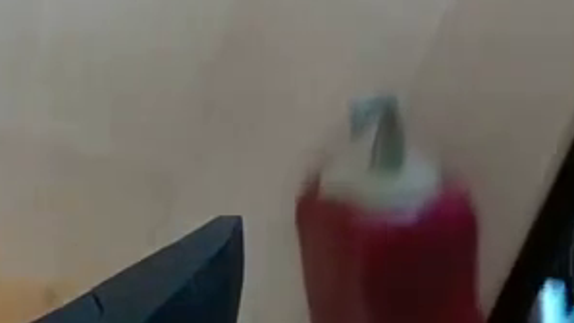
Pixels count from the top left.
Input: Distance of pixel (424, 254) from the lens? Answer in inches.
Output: 5.1 in
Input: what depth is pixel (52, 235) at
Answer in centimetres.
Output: 16.0 cm
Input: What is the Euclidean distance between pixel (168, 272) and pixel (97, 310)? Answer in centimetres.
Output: 1.2 cm
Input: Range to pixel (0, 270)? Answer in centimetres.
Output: 16.2 cm
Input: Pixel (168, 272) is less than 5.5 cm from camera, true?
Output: No
